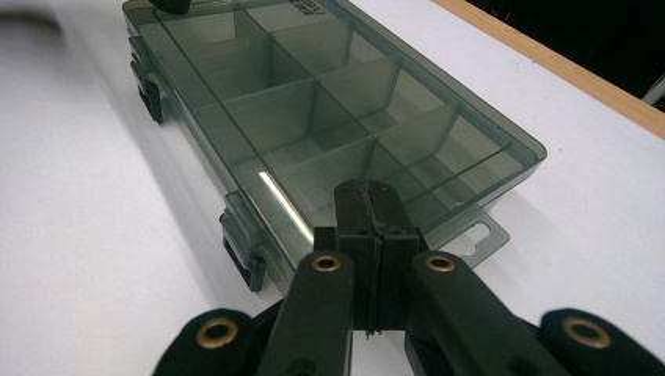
Find the box. Give the pixel, then the depth in centimeters.
Answer: x=314, y=101, 18.4cm
Where in the image can you see a latch?
Answer: x=242, y=251
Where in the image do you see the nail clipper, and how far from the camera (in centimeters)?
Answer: not visible
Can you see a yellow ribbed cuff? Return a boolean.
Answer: false
